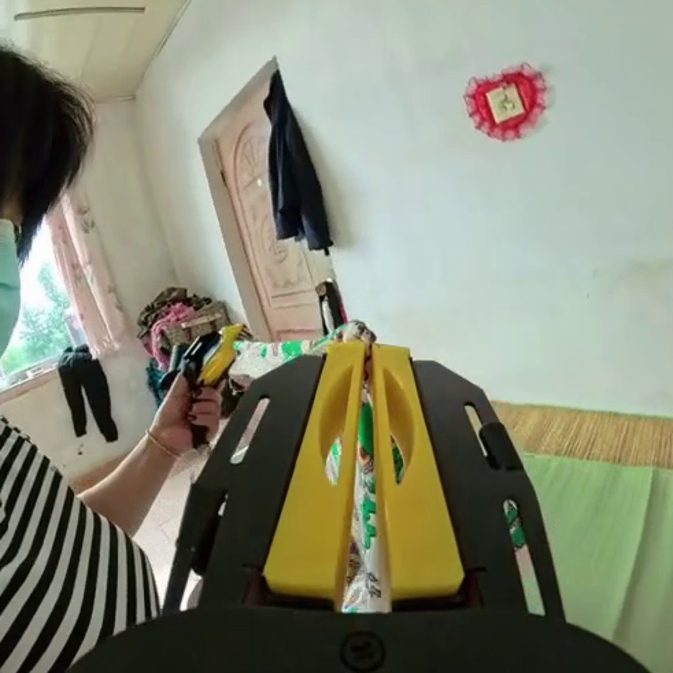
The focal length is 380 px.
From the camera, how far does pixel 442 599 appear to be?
5.6 centimetres

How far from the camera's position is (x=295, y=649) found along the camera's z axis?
4.3 cm

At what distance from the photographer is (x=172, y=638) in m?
0.043

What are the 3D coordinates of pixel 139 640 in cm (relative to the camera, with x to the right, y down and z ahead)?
(-3.1, 4.5, 4.2)

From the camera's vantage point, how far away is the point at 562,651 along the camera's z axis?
38 mm

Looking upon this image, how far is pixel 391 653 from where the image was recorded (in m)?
0.042

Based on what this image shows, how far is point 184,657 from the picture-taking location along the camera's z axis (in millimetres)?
41

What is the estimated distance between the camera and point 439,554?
0.199 feet

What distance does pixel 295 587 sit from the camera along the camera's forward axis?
0.057 meters

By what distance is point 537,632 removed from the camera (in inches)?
1.62

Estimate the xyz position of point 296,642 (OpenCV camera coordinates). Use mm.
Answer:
(-6, 43, 44)

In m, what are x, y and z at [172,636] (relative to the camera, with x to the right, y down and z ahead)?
(-0.025, 0.044, 0.043)
